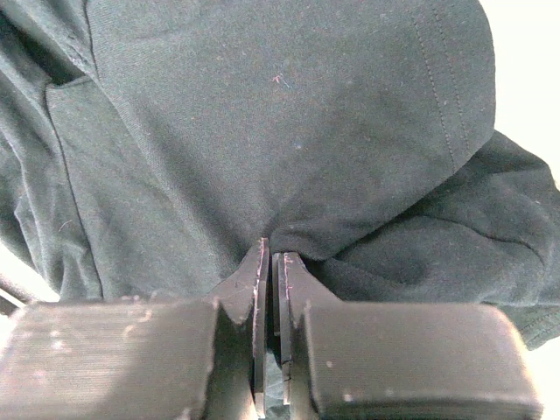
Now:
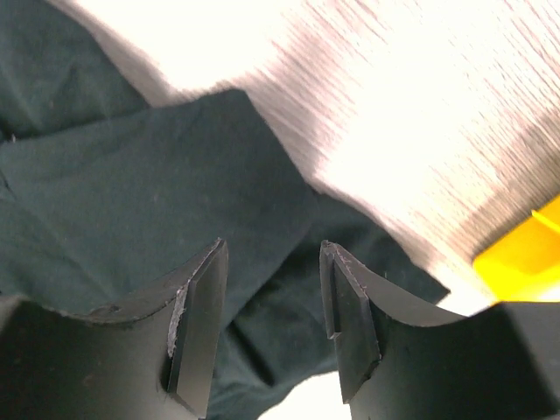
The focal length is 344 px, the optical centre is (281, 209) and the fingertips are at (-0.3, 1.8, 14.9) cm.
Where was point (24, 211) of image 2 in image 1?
[113, 116]
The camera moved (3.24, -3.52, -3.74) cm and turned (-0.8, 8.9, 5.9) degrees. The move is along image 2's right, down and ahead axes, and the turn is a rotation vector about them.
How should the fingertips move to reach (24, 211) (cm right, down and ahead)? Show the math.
In image 1: (113, 116)
Lens distortion: small
Corrected for the turn = (113, 116) rotated by (0.8, -8.9, -5.9) degrees = (30, 124)
Parallax in y = 124 - 211 = -87 px
Pixels from centre = 124 - 209 = -85 px
Depth = (focal length * move down - pixels from centre * move ahead) / parallax = (344 * (-3.52) - (-85) * (-3.74)) / (-87) = (-1210.88 - 317.9) / (-87) = -1528.78 / (-87) = 17.6 cm
Right of the camera: about -13.4 cm
Down from the camera: about 0.1 cm
Offset = (right, down, depth) - fingertips = (-13.4, 0.1, 17.6) - (-0.3, 1.8, 14.9) = (-13.1, -1.7, 2.7) cm
Between the fingers? no
